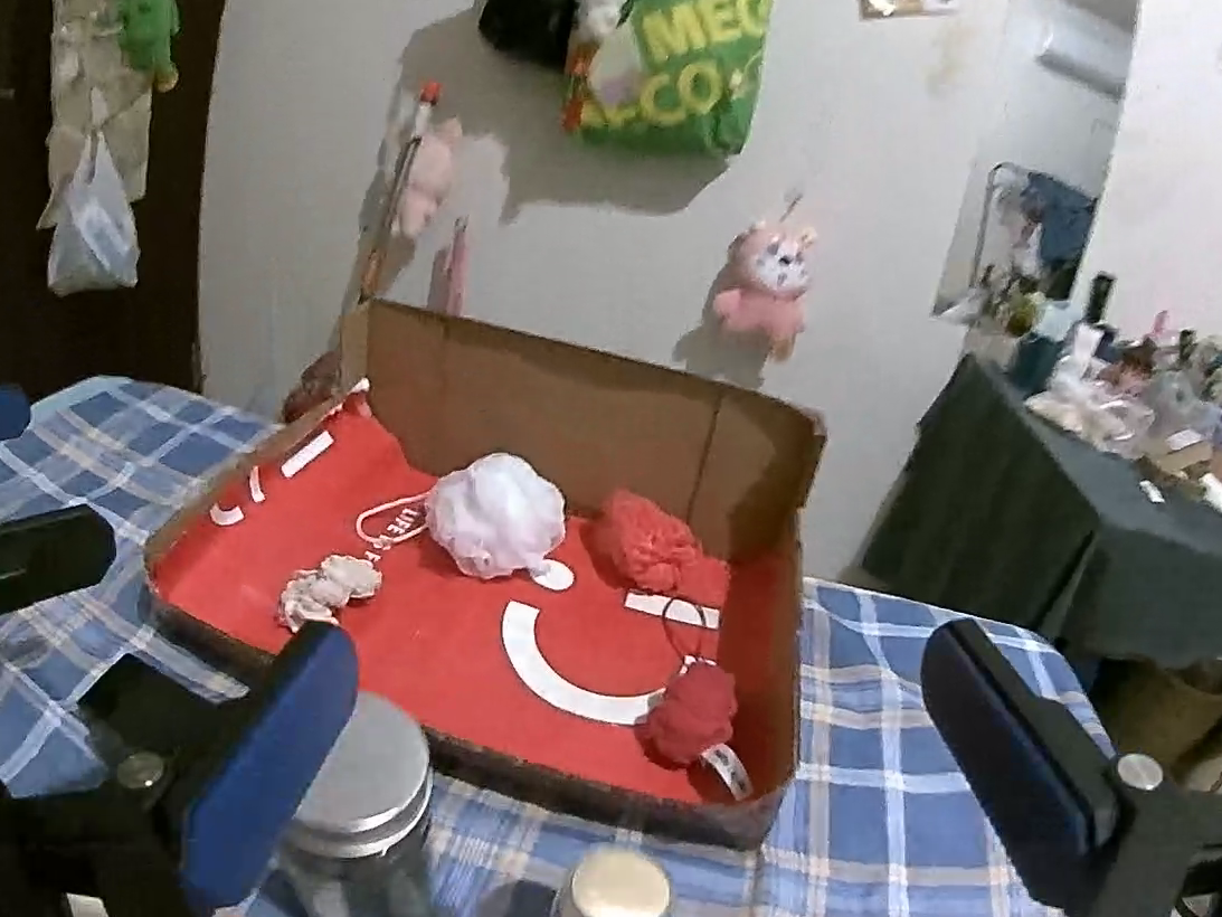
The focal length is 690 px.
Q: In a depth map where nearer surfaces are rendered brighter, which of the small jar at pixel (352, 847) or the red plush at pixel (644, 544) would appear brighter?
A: the small jar
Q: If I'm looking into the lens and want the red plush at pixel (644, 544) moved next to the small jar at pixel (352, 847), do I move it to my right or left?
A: right
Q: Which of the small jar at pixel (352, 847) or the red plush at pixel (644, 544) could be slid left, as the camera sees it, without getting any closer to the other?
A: the small jar
